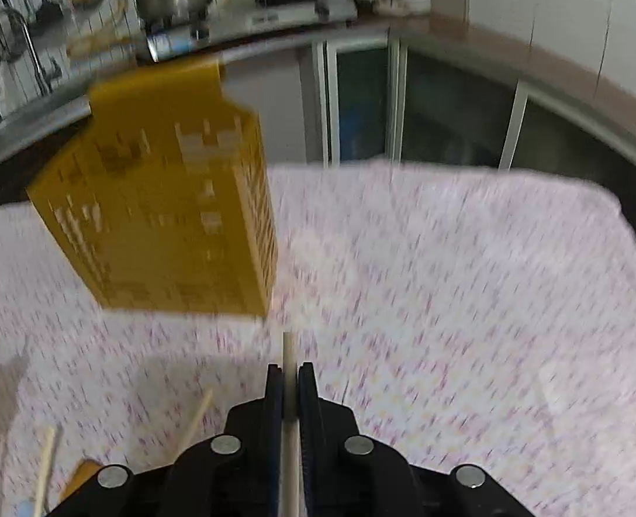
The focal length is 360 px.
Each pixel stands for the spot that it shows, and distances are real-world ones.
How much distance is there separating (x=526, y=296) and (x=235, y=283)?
229 millimetres

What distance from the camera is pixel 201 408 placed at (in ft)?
0.68

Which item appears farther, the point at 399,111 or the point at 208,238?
the point at 399,111

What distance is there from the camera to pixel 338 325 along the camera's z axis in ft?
0.83

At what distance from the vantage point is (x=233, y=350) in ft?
0.79

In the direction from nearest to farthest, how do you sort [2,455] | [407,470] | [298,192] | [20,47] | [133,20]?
[407,470], [2,455], [298,192], [20,47], [133,20]

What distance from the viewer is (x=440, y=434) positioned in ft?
0.63

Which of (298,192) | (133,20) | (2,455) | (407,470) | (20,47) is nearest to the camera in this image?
(407,470)

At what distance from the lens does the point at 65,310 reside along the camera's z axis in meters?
0.26

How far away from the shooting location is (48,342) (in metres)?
0.24

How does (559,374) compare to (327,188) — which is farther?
(327,188)

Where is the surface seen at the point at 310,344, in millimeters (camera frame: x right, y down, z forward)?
(-5, 58, 243)

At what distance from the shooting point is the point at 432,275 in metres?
0.28

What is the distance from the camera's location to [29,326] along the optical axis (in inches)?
9.86

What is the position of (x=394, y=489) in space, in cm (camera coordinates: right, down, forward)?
(1.7, 4.6, 6.2)

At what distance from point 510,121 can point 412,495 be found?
3.542 ft

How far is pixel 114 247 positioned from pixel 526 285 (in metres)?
0.32

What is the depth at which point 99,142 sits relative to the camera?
0.23 metres

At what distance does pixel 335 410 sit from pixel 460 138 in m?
1.24

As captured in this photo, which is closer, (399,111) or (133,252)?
(133,252)

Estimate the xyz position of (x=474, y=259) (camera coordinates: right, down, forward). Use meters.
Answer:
(0.135, -0.001, 0.290)

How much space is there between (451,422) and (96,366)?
255 millimetres

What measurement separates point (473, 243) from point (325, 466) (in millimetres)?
275
